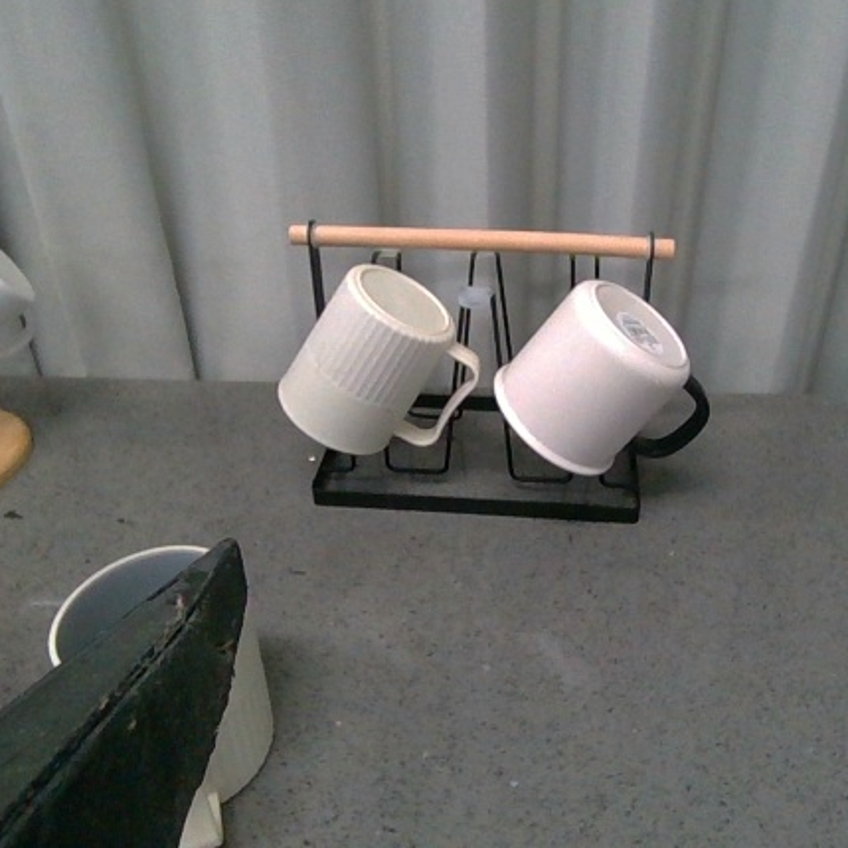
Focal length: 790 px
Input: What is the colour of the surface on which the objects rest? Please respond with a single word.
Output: Grey
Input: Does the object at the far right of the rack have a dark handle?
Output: Yes, it does.
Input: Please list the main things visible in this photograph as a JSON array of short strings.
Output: ["white ribbed mug on rack", "white mug with black handle on rack", "black wire rack with wooden bar", "white mug standing on the surface", "dark gripper finger", "grey curtain", "grey speckled surface", "partly visible white object at left edge", "partly visible wooden object at left edge"]
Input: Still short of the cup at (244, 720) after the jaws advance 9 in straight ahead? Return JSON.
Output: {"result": false}
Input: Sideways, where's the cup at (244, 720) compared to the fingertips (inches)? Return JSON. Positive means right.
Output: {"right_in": -5}
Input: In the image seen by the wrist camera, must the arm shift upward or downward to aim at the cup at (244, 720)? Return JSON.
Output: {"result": "down"}
